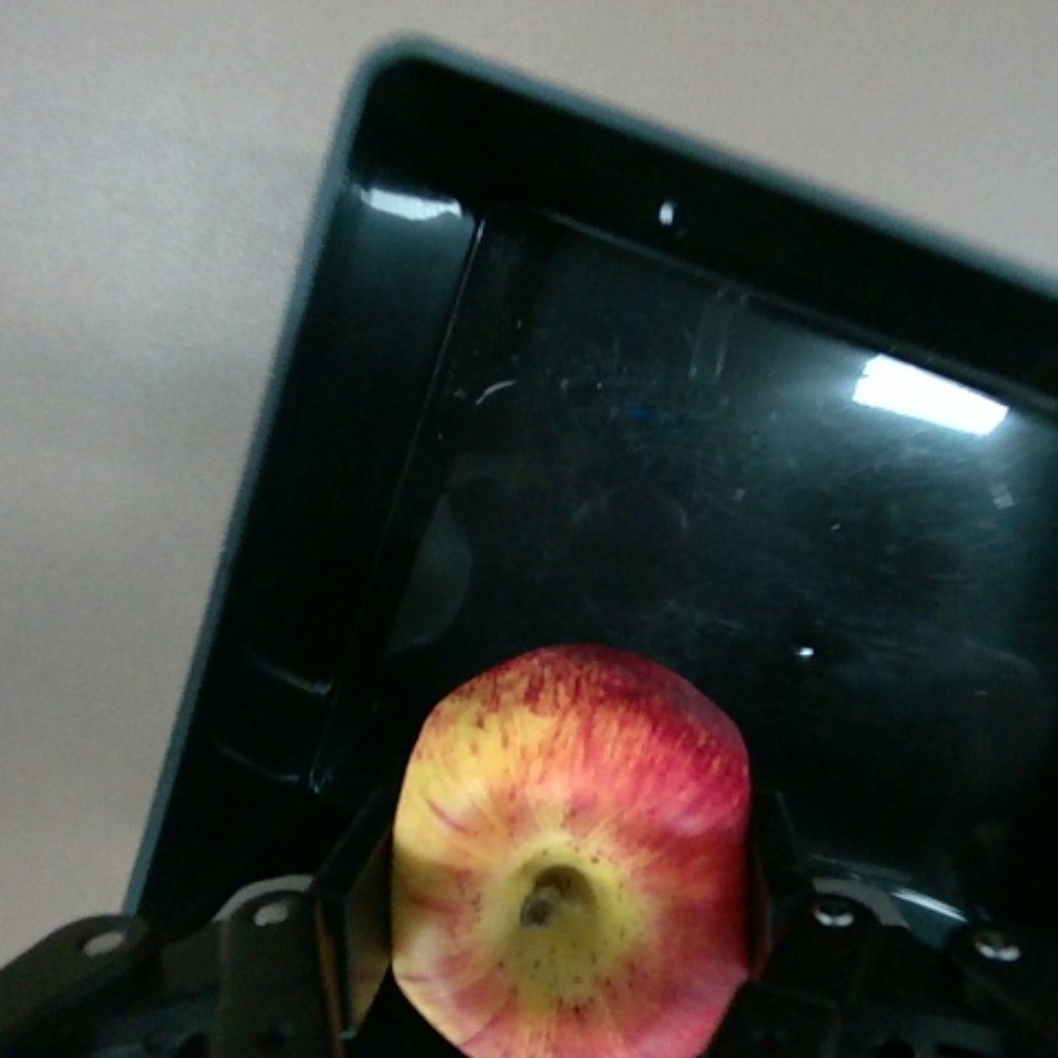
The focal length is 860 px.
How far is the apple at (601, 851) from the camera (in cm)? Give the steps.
Real size ≈ 5.7 cm
Edge pixels: (393, 851), (746, 851)
Size in the image = 746 - 393 = 353 px
Depth = focal length · real size / size in the image = 860 · 5.7 / 353 = 13.9 cm
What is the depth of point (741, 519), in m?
0.286
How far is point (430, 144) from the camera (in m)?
0.213
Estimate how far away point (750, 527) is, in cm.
28.6
